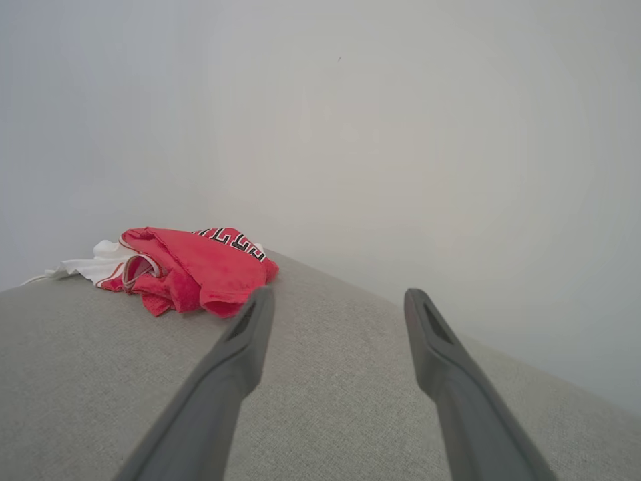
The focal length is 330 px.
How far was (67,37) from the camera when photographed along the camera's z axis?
0.795 metres

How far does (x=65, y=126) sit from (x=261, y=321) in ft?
3.393

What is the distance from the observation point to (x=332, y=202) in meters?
0.758

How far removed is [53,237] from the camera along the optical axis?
35.90 inches

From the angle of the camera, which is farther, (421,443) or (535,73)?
(535,73)

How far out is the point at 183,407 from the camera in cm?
6.8

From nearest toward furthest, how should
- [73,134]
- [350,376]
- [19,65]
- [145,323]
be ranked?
[350,376], [145,323], [19,65], [73,134]

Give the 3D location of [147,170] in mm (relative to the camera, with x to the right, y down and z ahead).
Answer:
(-535, -219, 1053)

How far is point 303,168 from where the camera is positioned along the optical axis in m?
0.783

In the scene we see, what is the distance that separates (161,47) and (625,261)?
1192mm

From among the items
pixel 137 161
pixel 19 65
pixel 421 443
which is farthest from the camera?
pixel 137 161

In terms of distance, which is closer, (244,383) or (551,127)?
(244,383)

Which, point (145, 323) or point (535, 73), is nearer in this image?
point (145, 323)

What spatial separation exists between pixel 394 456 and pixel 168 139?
1.097 m

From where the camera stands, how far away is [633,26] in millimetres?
374

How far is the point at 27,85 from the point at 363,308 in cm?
92.3

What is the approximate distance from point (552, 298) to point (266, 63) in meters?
0.753

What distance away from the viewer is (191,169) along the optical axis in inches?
43.30

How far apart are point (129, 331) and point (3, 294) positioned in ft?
0.713

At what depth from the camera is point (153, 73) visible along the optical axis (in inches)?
38.30

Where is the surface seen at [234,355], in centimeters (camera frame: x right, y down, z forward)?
(-2.1, 2.8, 8.2)

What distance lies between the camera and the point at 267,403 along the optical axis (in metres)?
0.280

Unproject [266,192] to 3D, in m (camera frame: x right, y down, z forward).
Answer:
(-0.142, -0.126, 0.891)
